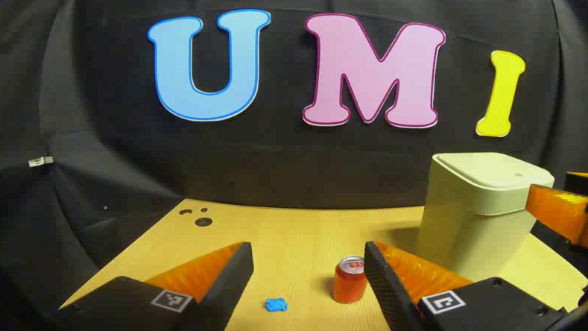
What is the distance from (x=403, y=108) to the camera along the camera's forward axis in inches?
21.23

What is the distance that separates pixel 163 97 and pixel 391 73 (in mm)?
599

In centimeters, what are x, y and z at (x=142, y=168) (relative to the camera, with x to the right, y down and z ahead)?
(-48.2, 2.3, 65.2)

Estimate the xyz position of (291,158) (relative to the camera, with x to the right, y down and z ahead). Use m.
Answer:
(-0.006, -0.021, 0.625)

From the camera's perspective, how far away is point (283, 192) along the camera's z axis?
68.3cm

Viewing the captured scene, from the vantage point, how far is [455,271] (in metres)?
0.303

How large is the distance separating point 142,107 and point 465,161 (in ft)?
2.603

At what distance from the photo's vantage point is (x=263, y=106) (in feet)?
1.856

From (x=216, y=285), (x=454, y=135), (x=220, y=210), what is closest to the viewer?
(x=216, y=285)

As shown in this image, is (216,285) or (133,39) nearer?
(216,285)

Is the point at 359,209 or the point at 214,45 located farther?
the point at 359,209

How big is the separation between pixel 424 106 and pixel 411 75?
9.8cm

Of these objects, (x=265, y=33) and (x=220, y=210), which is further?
(x=220, y=210)

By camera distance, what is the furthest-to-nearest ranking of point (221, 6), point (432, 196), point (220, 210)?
1. point (220, 210)
2. point (221, 6)
3. point (432, 196)

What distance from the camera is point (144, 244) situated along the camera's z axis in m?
0.518

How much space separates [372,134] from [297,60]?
284mm

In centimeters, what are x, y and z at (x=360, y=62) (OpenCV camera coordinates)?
(15.7, -27.5, 50.0)

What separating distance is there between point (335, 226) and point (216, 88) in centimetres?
52.2

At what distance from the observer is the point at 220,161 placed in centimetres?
64.2

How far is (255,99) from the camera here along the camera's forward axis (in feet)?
1.833

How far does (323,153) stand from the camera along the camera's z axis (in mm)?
614

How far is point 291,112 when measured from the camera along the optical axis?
0.569 m

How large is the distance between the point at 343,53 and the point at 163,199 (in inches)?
28.87
